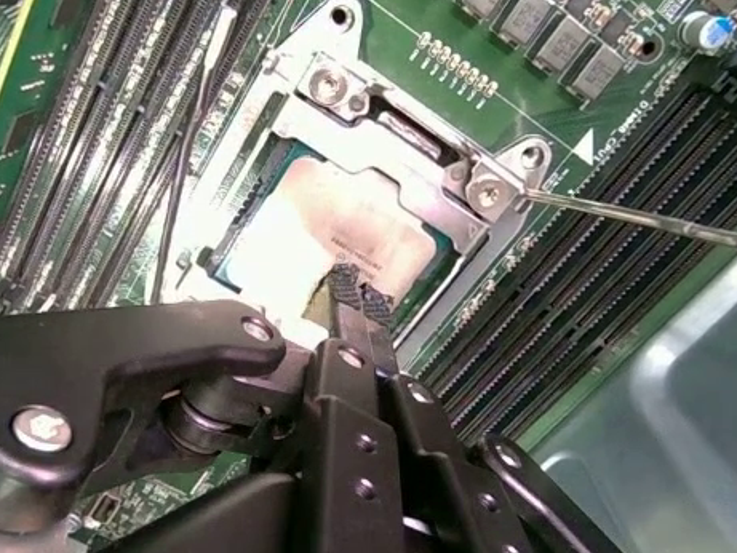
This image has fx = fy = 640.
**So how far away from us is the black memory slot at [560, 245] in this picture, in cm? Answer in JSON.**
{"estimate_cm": 16.3}

